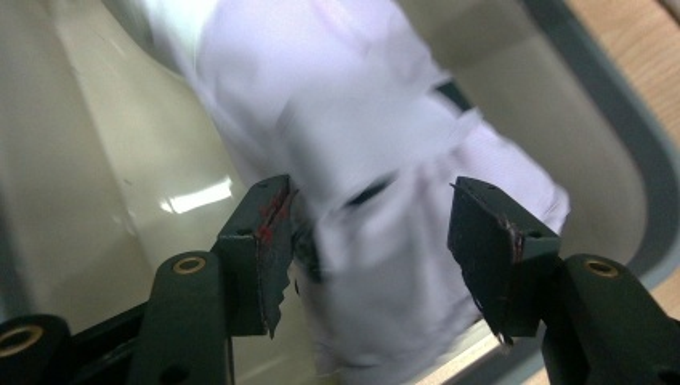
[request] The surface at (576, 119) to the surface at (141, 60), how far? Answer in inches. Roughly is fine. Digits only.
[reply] 8
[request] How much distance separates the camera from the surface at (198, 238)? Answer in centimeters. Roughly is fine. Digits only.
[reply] 17
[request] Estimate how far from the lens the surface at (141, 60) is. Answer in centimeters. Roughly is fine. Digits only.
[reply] 19
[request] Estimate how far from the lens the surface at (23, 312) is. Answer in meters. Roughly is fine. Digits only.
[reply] 0.08
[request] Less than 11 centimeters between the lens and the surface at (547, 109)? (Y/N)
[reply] N.
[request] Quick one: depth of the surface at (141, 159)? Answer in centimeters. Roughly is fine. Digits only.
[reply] 17
